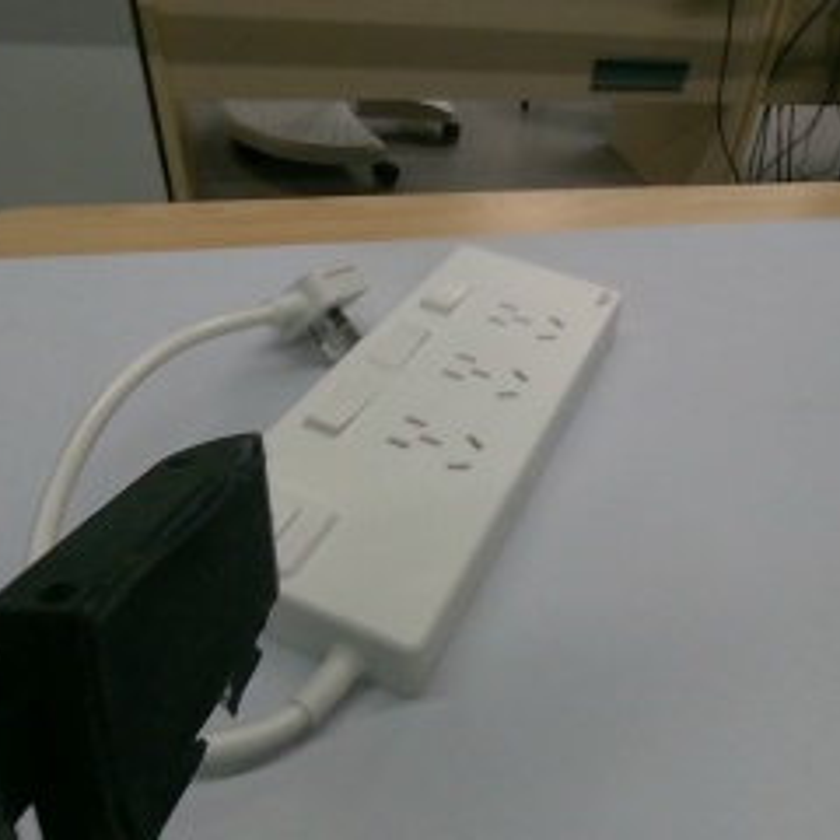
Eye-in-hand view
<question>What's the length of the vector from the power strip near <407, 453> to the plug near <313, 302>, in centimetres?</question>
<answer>9.0 cm</answer>
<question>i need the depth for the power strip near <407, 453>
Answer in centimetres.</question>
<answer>26.2 cm</answer>
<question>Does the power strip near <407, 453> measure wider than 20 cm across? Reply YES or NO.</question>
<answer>NO</answer>
